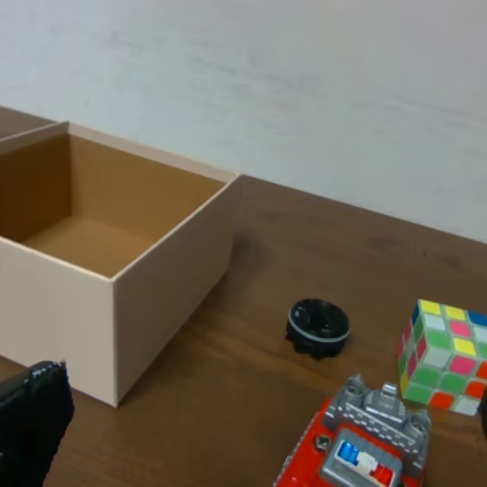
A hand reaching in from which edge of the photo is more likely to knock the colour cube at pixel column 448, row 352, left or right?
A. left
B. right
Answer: B
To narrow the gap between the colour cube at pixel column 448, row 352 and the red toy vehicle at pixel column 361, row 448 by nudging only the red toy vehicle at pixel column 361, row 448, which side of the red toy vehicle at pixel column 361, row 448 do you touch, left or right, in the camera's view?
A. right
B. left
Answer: B
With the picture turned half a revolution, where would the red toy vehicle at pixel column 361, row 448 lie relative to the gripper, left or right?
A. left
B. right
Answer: A
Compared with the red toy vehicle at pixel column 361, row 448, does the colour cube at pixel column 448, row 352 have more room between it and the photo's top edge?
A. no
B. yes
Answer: A
